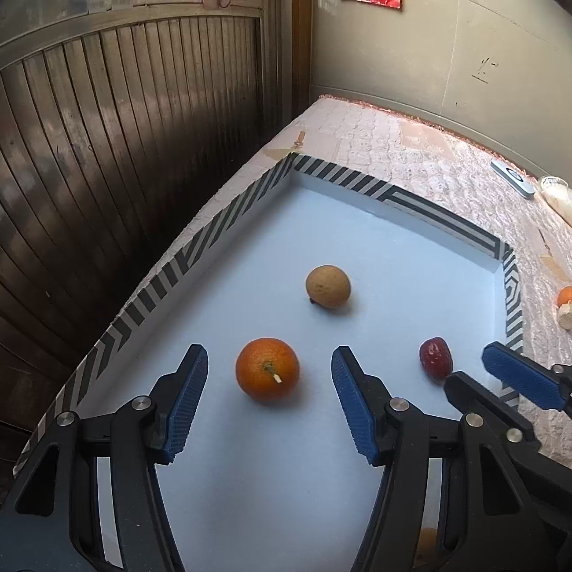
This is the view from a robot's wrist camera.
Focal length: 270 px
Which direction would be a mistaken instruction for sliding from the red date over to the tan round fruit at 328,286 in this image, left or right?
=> Right
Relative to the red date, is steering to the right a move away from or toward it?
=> Toward
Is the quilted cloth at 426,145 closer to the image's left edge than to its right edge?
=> No
